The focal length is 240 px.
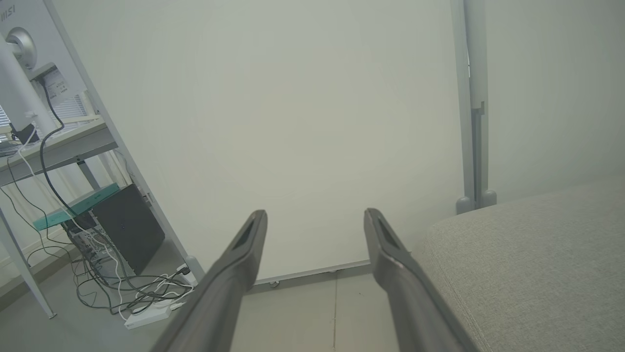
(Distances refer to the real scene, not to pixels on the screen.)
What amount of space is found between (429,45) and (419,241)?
475 millimetres

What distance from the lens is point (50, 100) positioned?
926 millimetres

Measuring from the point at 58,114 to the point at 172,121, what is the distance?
0.688 m

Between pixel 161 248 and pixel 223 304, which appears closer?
pixel 223 304

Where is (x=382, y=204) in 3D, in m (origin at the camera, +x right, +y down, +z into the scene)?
(0.220, 0.027, 0.752)

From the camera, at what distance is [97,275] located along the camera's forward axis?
138.7 cm

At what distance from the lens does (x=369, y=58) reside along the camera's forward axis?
0.596m

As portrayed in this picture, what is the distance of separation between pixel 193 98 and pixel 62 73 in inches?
27.84

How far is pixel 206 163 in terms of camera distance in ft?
2.402

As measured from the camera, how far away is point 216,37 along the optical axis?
0.596m

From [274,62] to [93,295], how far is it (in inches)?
64.39

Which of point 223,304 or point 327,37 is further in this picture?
point 327,37

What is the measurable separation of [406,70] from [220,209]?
2.245 ft

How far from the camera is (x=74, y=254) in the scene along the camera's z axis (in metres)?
2.035

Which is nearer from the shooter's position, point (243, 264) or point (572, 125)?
point (243, 264)

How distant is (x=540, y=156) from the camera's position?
665 mm

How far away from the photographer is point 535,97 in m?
0.603

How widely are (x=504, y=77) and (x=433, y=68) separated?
0.604ft

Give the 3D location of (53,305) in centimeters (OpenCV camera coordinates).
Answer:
(-155.1, 66.1, 135.3)

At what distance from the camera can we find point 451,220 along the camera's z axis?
1.554ft

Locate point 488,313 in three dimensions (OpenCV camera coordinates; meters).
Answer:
(0.211, 0.142, 0.281)

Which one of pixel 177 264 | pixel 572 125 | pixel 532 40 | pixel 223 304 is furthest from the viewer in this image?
pixel 177 264

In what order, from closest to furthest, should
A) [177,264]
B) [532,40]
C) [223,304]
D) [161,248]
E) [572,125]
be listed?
[223,304]
[532,40]
[572,125]
[177,264]
[161,248]
